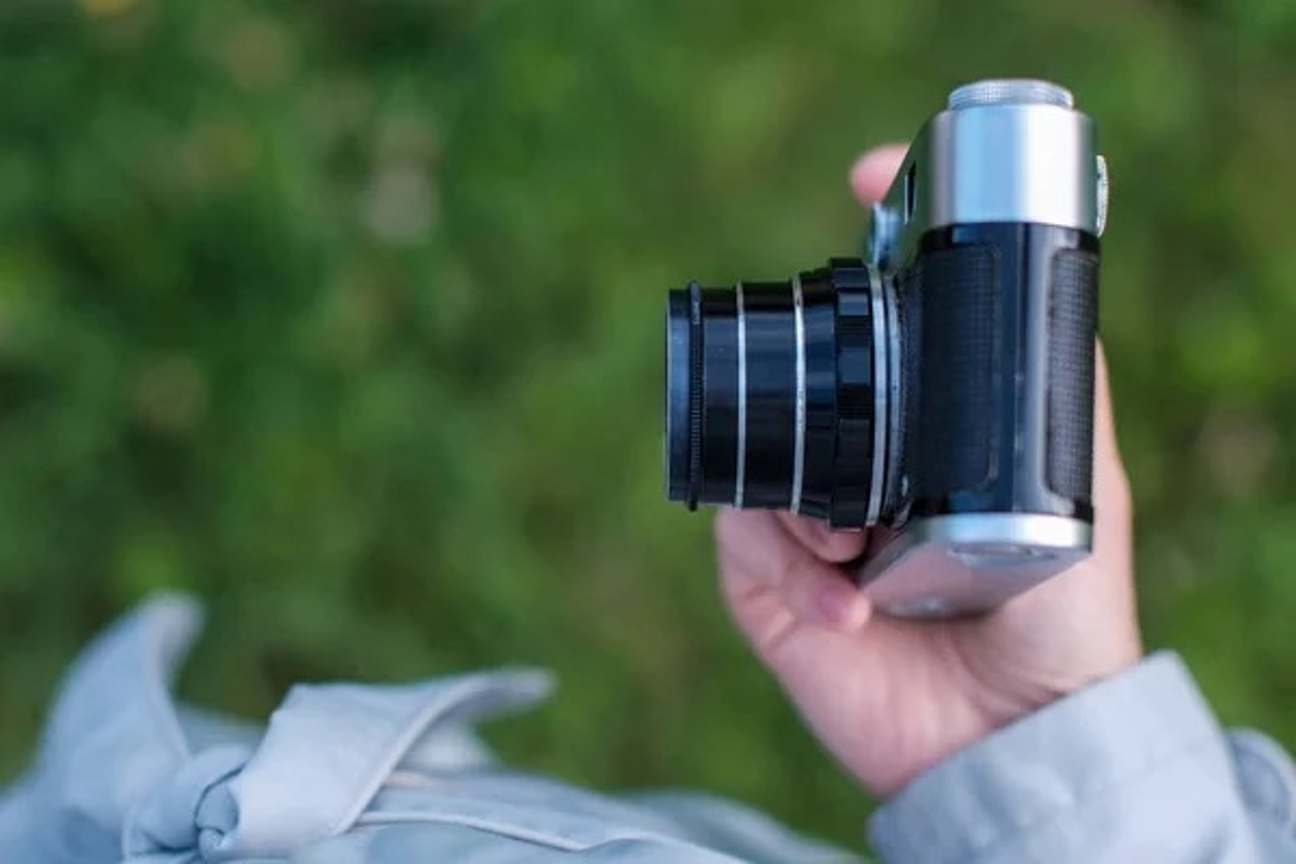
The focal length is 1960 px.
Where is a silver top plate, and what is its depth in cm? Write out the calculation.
Pixel: (994, 167)
Edge pixels: (875, 210), (1094, 132)
Size in pixels = √((1094 - 875)² + (210 - 132)²) = 232 px
Actual size ≈ 4.2 cm
Distance = focal length × actual size / size in pixels = 1960 × 4.2 / 232 = 35.5 cm
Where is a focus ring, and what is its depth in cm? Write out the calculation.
Pixel: (854, 396)
Edge pixels: (852, 525), (854, 260)
Size in pixels = √((854 - 852)² + (525 - 260)²) = 265 px
Actual size ≈ 5.2 cm
Distance = focal length × actual size / size in pixels = 1960 × 5.2 / 265 = 38.5 cm
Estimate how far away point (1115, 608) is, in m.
0.439
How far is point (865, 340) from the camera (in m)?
0.379
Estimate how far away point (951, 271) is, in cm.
35.7
